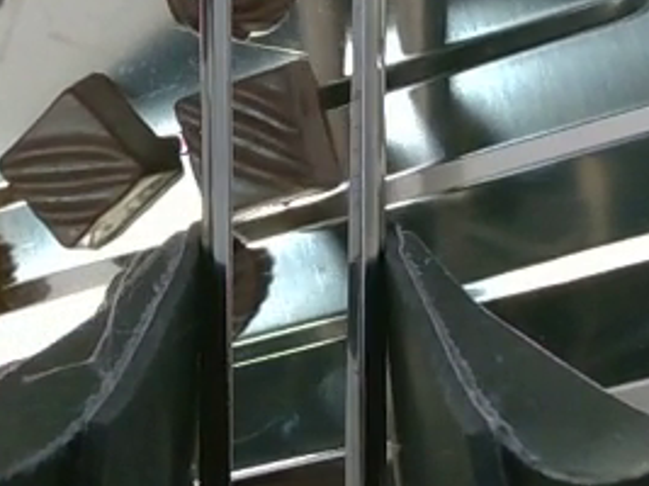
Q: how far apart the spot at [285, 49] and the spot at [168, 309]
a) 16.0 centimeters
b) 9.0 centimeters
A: b
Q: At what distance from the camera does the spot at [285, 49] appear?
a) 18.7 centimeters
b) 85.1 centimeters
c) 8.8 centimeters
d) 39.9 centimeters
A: a
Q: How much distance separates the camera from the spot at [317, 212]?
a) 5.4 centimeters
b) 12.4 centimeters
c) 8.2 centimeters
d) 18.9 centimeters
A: d
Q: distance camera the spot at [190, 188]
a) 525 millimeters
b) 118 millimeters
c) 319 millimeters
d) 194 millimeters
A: d
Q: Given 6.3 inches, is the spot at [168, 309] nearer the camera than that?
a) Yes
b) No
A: a
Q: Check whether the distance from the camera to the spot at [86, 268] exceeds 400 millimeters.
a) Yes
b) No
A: b
